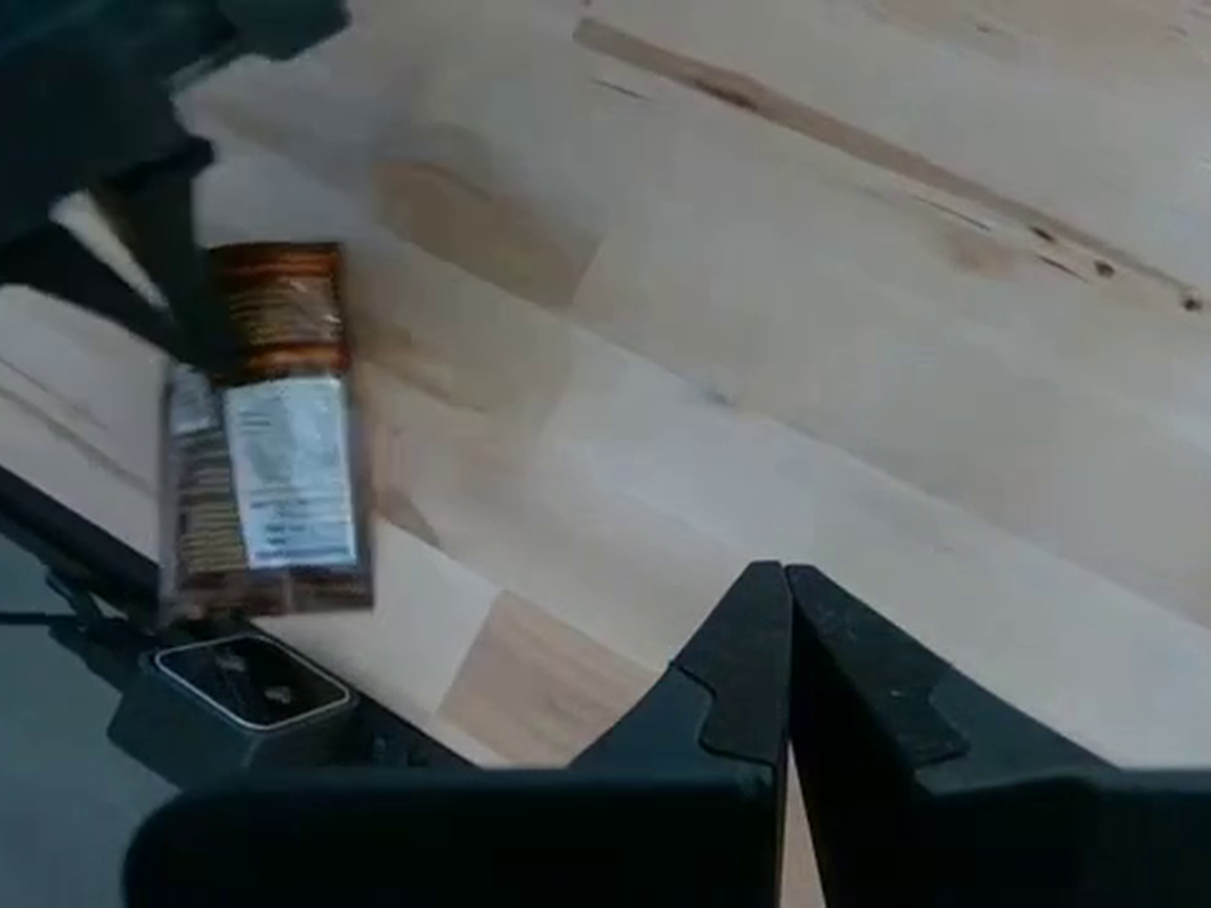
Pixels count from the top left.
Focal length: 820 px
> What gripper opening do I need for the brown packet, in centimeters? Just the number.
6.8
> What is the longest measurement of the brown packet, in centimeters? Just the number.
12.5
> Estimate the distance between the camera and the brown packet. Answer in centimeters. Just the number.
26.8
